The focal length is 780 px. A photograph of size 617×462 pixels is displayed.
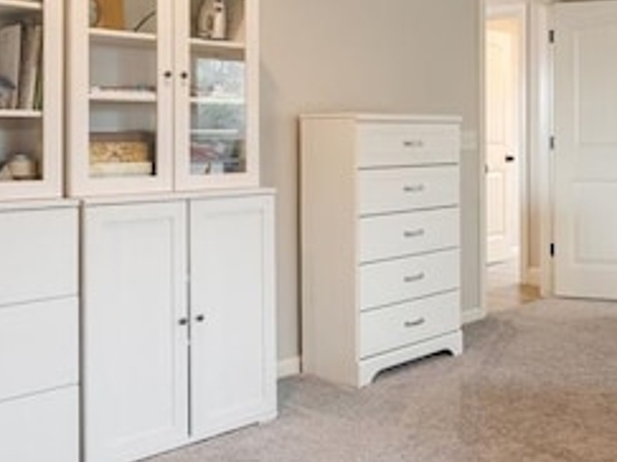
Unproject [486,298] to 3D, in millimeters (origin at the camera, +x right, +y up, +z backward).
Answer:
(1196, -449, -5152)

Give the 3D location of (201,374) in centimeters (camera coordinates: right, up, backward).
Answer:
(-37, -53, -322)

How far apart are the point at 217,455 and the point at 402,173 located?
1528 mm

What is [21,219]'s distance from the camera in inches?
109

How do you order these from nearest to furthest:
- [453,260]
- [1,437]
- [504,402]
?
1. [1,437]
2. [504,402]
3. [453,260]

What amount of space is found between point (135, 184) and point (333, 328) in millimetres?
1240

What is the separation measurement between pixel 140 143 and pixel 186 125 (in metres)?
0.18

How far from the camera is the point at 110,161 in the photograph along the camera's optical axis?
308 cm

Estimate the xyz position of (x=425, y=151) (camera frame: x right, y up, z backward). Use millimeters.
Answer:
(603, 411, -3937)

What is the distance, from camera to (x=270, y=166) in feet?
12.6

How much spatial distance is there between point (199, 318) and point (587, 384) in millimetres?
1763

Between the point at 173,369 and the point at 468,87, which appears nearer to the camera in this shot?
the point at 173,369

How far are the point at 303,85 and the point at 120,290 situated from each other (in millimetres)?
1443

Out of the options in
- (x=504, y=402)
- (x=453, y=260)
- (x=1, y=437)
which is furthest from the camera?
(x=453, y=260)

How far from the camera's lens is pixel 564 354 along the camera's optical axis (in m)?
4.03

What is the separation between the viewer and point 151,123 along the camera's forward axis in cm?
317

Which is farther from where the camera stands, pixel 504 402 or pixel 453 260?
pixel 453 260

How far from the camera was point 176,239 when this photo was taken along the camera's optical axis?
3.10 m

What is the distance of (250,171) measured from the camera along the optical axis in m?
3.41

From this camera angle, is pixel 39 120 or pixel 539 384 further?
pixel 539 384

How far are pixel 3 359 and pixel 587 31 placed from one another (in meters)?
4.04

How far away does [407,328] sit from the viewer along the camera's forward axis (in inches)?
155

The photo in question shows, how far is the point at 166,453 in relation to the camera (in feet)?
10.3
